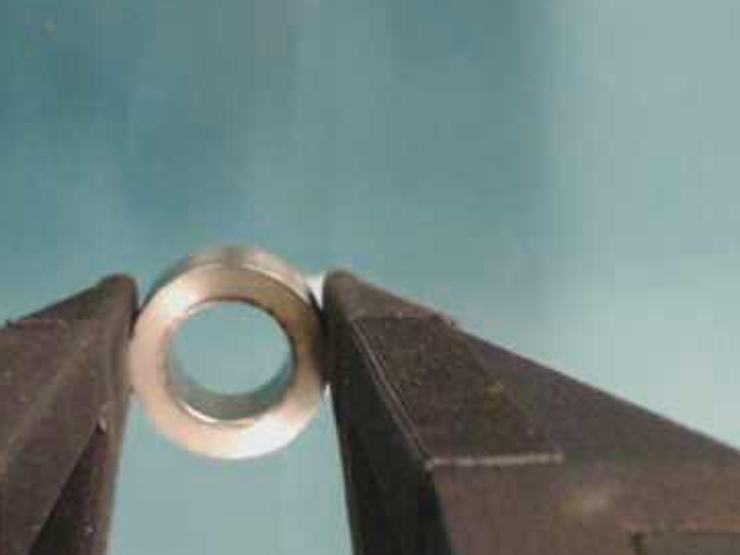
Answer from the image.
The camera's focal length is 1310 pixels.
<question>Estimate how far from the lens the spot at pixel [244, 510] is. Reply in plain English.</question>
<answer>From the viewpoint of this photo, the spot at pixel [244, 510] is 7.5 in away.</answer>
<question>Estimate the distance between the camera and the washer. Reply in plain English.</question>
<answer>The washer appears at a camera distance of 7.9 in.</answer>
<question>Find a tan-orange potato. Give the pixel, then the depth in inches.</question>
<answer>There isn't a tan-orange potato in this view.</answer>
